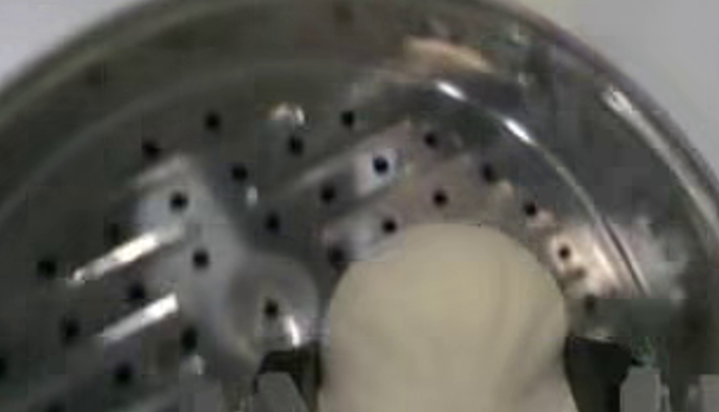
Can you measure the baozi seen at (444, 335) to the perforated tray seen at (123, 323) (metres)? -> 0.113 meters
Distance from the spot at (677, 271) to the spot at (239, 246) (metres)? -> 0.158 meters
In this photo, does the perforated tray seen at (123, 323) lie less than 0.2 meters from the point the shot was taken from? -> No
How far off is the spot at (36, 175) from the spot at (293, 144) (metres)? -> 0.090 meters
Please compute the straight-line distance between the spot at (67, 57) and the spot at (185, 234). In metres, please. -> 0.088 meters
From the camera's point of view, is the baozi seen at (444, 335) more than 0.1 meters away? -> Yes
The spot at (76, 1) or the spot at (293, 144): which one is nearer the camera? -> The spot at (293, 144)
